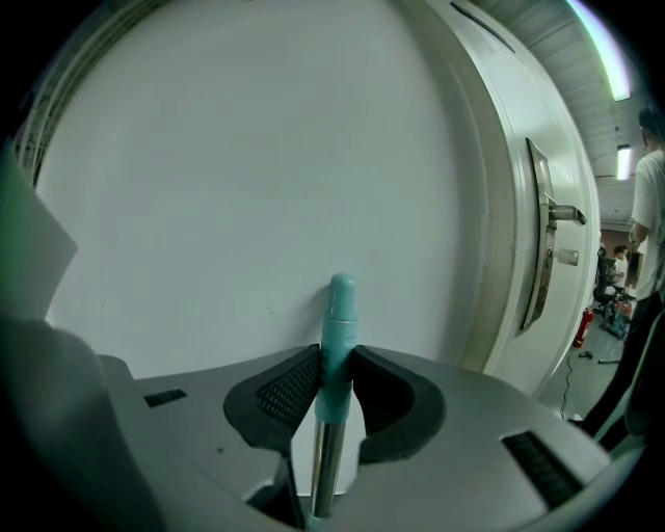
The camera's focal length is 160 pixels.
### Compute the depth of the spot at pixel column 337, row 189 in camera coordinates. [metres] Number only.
0.101

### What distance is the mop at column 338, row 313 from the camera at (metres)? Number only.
0.098

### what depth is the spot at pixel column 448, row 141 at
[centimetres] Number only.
10.2

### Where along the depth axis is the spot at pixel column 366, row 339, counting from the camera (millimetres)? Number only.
120

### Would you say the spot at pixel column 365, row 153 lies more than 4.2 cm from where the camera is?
yep

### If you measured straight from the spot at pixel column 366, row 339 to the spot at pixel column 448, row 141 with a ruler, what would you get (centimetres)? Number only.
19.0

